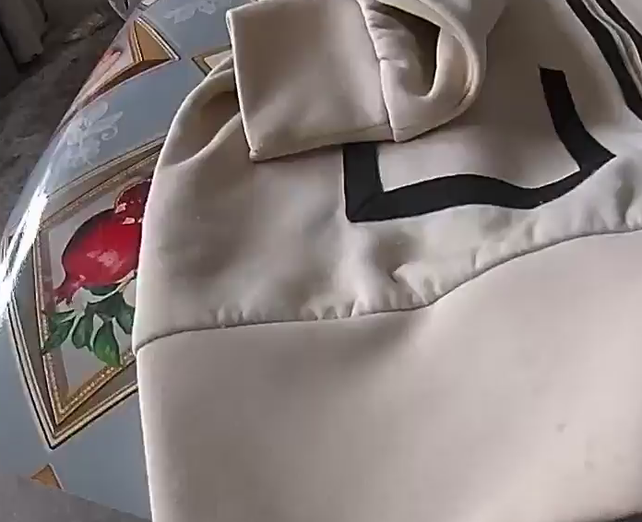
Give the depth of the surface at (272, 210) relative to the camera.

Around 23.5 centimeters

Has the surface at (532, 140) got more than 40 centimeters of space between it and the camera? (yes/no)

No

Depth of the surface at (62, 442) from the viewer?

Around 19.1 centimeters

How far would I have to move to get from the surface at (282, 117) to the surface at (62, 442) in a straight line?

Around 16.2 centimeters

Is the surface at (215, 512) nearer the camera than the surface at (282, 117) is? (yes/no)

Yes

